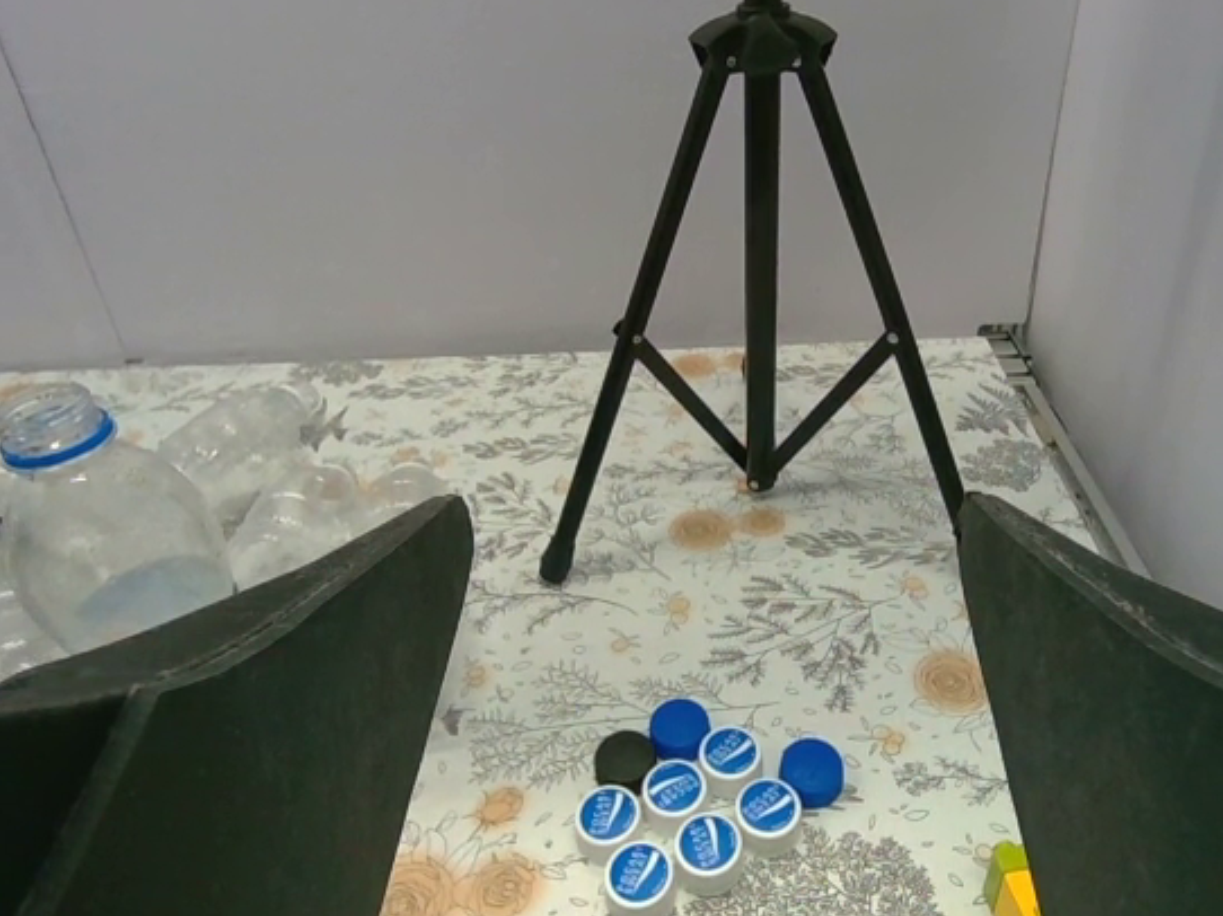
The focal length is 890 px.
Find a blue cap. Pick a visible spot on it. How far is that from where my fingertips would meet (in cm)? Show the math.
Where the fingertips would meet: pixel (712, 517), depth ≈ 14.9 cm
Blue cap: pixel (682, 720), depth ≈ 43.2 cm
Forward = object depth - fingertip depth = 43.2 - 14.9 = 28.3 cm
Right of the fingertips ≈ -1.7 cm
Down from the fingertips ≈ 13.6 cm
Straight-line distance = sqrt(forward^2 + right^2 + down^2) = sqrt(28.3^2 + (-1.7)^2 + 13.6^2) = 31.4 cm
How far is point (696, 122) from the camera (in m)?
0.44
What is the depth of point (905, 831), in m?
0.39
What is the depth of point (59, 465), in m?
0.28
